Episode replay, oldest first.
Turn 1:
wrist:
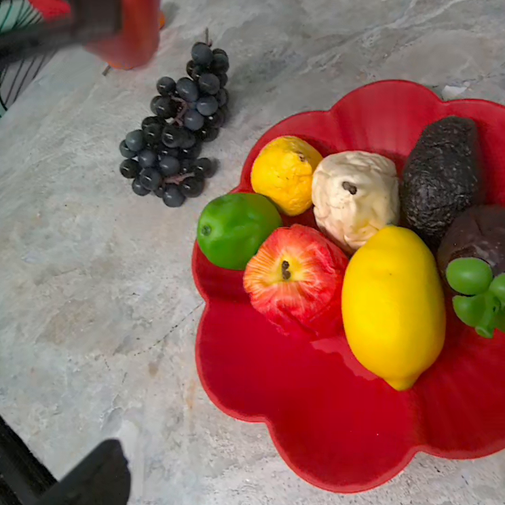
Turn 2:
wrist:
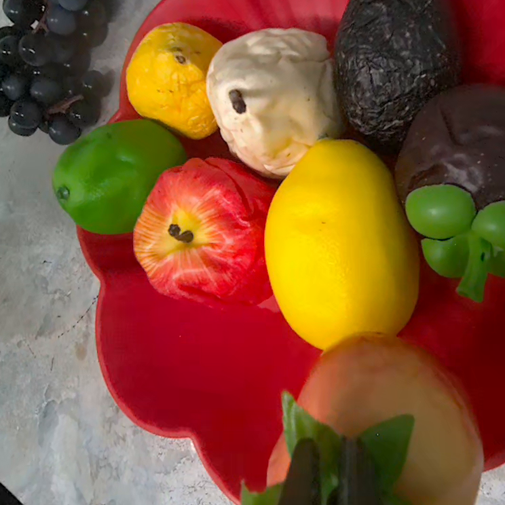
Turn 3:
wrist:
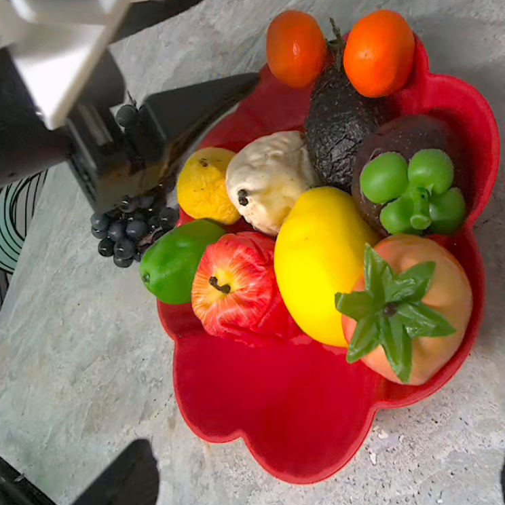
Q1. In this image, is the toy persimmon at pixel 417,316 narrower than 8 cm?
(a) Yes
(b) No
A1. (a)

